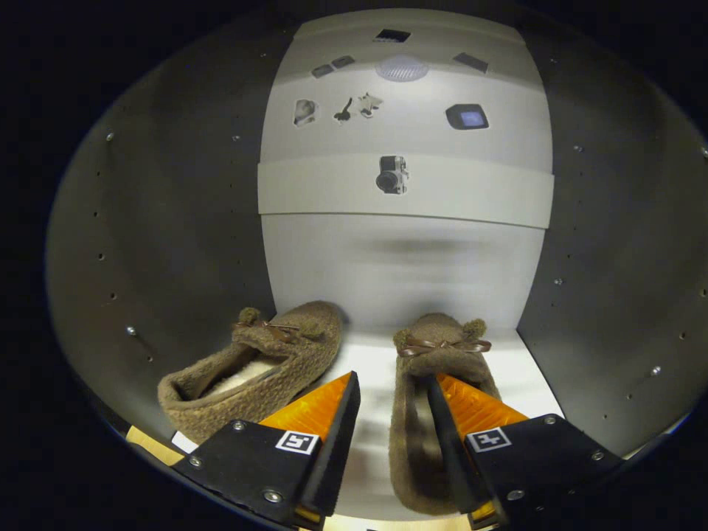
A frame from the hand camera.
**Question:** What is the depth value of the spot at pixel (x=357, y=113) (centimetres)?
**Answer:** 21.2 centimetres

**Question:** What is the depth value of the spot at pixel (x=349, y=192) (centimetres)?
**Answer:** 24.0 centimetres

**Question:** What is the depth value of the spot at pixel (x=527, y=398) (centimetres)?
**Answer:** 14.9 centimetres

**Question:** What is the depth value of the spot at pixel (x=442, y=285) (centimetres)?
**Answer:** 25.2 centimetres

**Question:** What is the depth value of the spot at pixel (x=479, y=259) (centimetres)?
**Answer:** 23.2 centimetres

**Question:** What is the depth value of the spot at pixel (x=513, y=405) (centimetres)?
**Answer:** 14.7 centimetres

